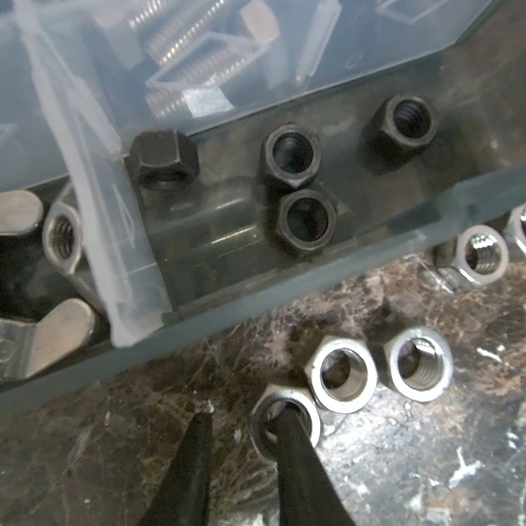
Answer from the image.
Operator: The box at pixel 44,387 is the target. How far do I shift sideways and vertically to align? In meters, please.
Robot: left by 0.040 m, up by 0.040 m
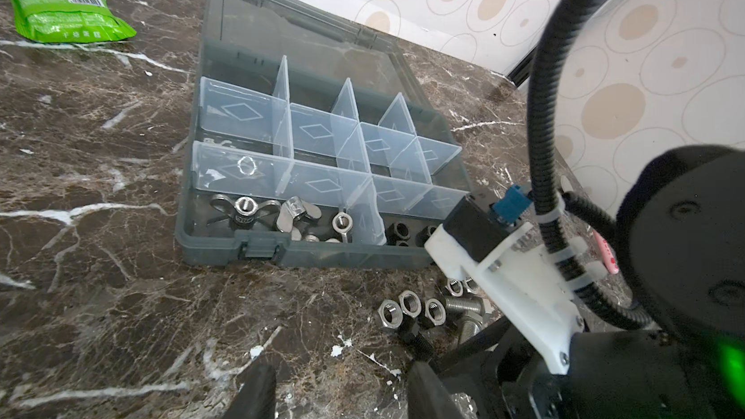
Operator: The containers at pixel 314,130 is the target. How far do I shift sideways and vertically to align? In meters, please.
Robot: left by 0.024 m, up by 0.020 m
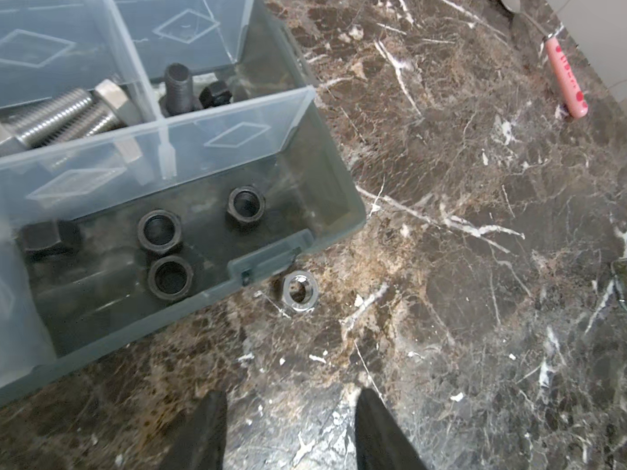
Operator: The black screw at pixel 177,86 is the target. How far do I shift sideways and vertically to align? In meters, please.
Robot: left by 0.054 m, up by 0.083 m
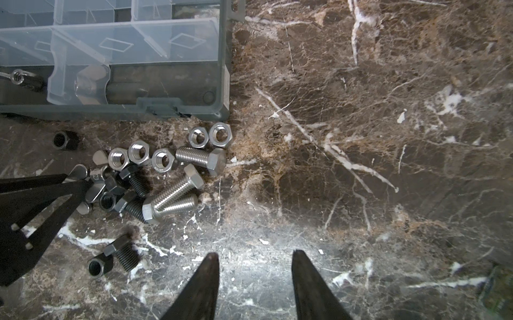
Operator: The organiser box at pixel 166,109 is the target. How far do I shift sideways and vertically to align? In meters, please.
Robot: left by 0.076 m, up by 0.053 m
